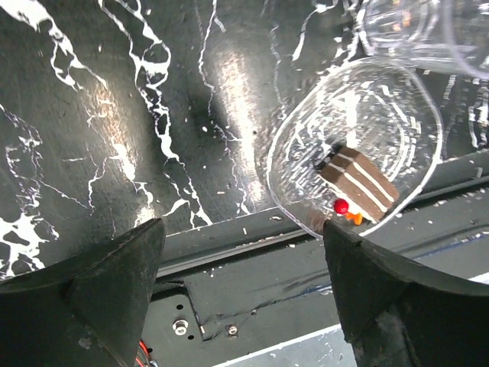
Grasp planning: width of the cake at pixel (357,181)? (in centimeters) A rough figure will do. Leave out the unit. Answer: 4
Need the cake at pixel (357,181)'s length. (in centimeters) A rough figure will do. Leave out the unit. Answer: 7
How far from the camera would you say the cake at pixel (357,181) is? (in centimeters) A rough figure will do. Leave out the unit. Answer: 24
